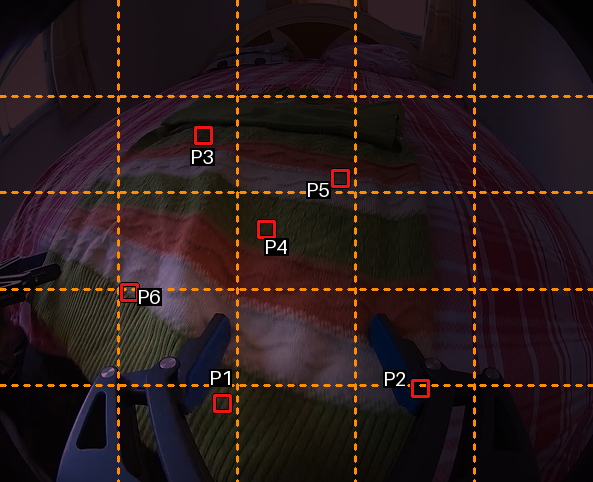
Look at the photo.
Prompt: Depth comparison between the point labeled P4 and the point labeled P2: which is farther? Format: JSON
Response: {"answer": "point labeled P4"}

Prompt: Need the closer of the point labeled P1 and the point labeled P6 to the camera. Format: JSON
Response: {"answer": "point labeled P1"}

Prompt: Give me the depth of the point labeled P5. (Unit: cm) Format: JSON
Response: {"answer_cm": 17.9}

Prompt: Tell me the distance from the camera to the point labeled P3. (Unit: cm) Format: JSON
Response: {"answer_cm": 24.1}

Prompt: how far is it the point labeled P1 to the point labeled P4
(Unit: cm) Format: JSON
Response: {"answer_cm": 10.7}

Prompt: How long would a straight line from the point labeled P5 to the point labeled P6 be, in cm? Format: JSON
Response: {"answer_cm": 17.8}

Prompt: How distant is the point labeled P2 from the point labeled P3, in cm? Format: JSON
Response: {"answer_cm": 31.2}

